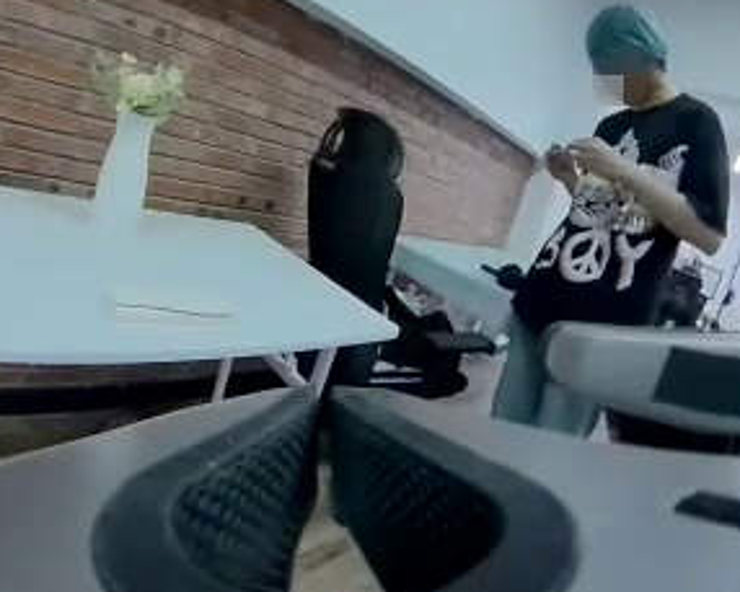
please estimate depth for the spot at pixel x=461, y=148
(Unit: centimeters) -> Around 192.2 centimeters
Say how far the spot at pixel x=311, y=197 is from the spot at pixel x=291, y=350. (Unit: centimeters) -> Around 76.0 centimeters
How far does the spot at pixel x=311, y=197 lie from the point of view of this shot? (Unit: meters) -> Around 1.209 meters
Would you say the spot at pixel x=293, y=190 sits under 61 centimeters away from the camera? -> No
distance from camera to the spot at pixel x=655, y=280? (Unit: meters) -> Around 0.799 meters
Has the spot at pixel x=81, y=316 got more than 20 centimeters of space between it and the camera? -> Yes
